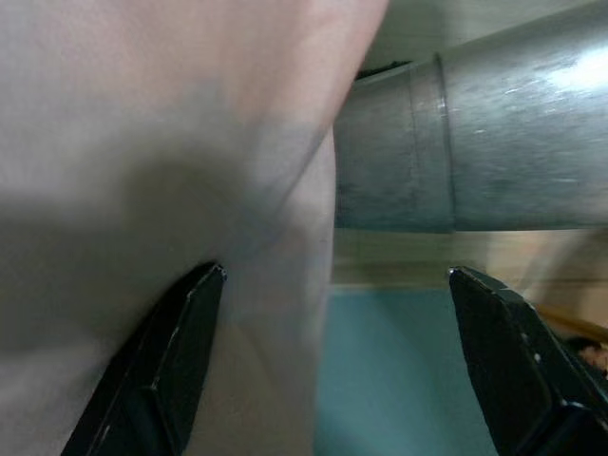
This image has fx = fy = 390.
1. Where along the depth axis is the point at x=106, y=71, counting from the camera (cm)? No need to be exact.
7cm
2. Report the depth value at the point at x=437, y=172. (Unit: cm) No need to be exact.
15cm
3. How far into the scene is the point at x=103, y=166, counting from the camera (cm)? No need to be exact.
7cm
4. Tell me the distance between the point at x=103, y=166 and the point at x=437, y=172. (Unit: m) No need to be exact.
0.12m
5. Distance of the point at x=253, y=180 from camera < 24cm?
yes
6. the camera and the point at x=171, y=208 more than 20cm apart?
no
